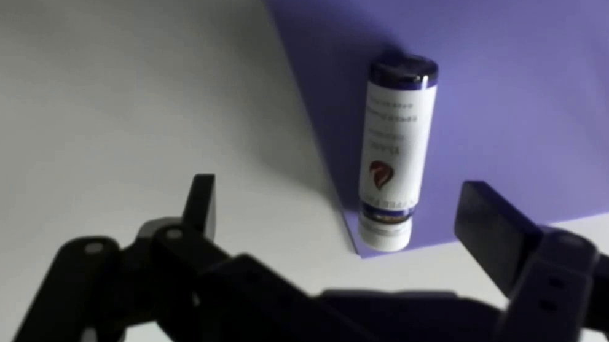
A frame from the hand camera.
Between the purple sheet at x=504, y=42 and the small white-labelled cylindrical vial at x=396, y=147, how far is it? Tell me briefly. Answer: My estimate is 55 mm.
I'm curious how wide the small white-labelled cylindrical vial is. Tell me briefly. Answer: roughly 23 mm
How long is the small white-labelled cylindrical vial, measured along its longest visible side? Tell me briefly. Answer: 81 mm, roughly.
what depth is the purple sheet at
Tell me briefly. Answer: 164 mm, roughly.
